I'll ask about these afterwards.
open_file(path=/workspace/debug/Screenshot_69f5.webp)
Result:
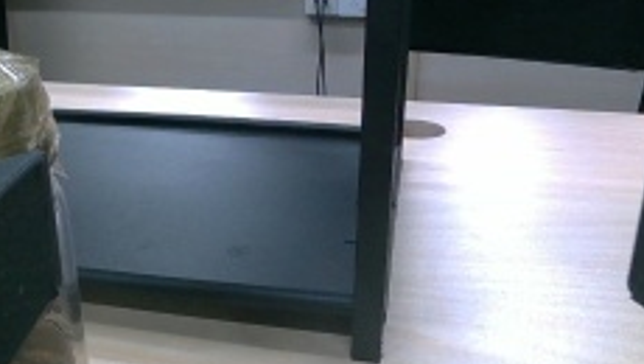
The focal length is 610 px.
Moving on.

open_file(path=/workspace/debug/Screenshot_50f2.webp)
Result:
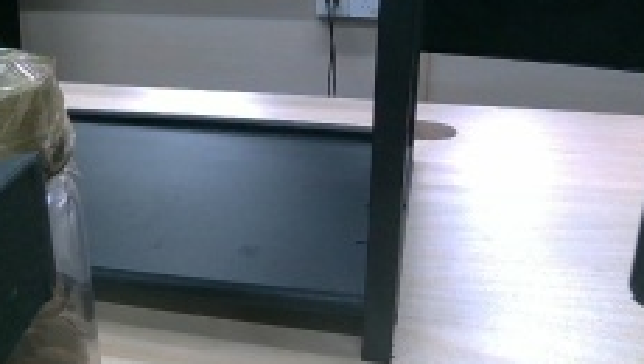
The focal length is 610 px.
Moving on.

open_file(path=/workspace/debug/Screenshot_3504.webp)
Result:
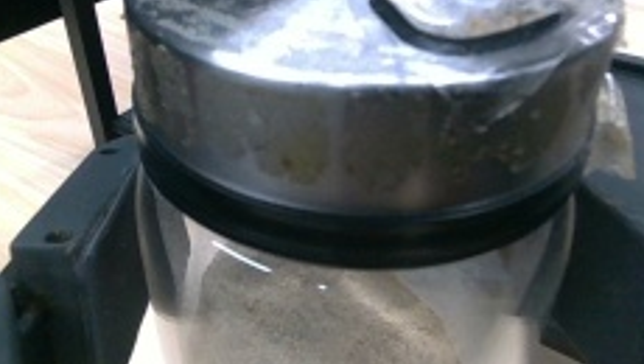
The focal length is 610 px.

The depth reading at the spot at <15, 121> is 304 millimetres.
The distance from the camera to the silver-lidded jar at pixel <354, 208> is 55 millimetres.
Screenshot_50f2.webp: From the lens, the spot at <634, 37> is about 958 millimetres away.
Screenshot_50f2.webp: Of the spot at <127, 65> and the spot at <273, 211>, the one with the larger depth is the spot at <127, 65>.
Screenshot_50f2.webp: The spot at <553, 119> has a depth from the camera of 589 millimetres.
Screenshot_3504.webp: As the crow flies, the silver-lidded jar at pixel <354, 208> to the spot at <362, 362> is 19 millimetres.
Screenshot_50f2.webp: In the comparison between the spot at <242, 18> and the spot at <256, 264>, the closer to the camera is the spot at <256, 264>.
